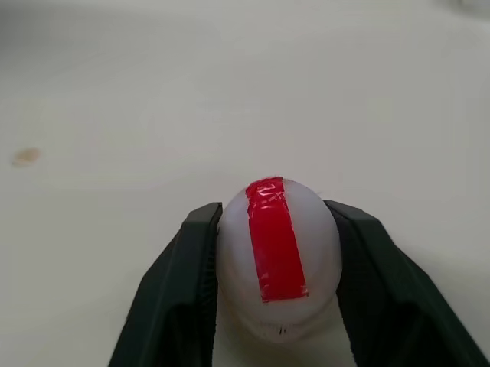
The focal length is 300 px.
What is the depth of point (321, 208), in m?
0.081
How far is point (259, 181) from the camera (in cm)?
8.8
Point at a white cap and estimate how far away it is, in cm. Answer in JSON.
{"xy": [279, 252], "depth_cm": 7.1}
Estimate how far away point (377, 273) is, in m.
0.063
